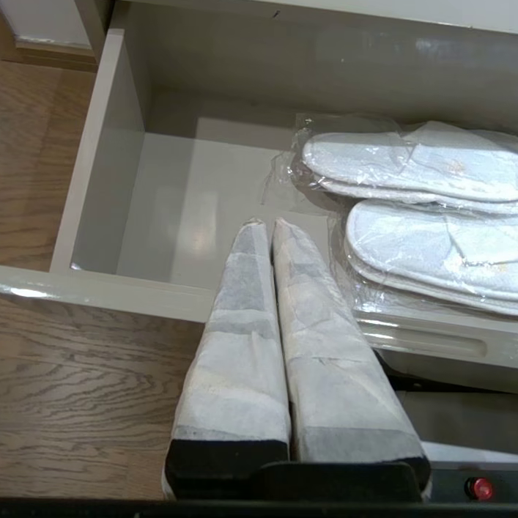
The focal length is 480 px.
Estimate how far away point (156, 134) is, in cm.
59.9
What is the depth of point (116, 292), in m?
0.326
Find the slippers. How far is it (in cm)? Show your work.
Position in the image: (456, 217)
Edge pixels: (469, 305), (473, 213)
Size in the image = sqrt((473 - 469)**2 + (305 - 213)**2) = 92 px
True size ~ 10.2 cm
Distance = focal length * true size / size in the image = 480 * 10.2 / 92 = 53.2 cm
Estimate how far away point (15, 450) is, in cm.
87.0
